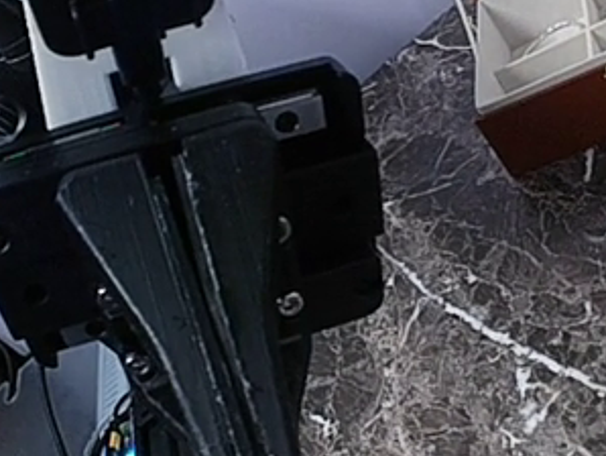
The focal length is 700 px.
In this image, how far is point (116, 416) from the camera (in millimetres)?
611

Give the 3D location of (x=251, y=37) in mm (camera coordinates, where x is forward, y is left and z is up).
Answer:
(763, 58, 213)

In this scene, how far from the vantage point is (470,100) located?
1.958 feet

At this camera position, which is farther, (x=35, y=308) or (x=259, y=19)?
(x=259, y=19)

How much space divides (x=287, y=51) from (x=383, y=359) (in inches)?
17.24

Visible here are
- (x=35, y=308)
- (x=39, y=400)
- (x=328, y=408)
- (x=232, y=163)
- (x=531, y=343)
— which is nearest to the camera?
(x=232, y=163)

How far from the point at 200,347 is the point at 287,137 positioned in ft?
0.237

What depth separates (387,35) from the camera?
0.801 metres

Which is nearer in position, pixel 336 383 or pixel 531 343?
pixel 531 343

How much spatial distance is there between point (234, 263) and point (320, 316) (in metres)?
0.063

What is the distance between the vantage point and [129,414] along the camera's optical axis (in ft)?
1.987

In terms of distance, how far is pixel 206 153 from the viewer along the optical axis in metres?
0.142

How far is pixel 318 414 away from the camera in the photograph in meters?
0.459

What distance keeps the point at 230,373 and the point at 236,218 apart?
0.102 ft

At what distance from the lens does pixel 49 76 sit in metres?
0.161

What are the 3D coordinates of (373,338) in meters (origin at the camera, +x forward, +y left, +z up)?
(0.477, -0.049, -0.077)

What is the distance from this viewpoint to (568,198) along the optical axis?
0.440 meters

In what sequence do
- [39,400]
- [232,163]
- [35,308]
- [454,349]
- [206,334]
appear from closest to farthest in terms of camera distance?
1. [206,334]
2. [232,163]
3. [35,308]
4. [454,349]
5. [39,400]

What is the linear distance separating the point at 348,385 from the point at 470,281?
106mm

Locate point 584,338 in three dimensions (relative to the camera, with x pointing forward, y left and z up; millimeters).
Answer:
(362, -156, -62)

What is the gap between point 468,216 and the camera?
495 mm

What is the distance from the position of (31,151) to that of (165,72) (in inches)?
1.47
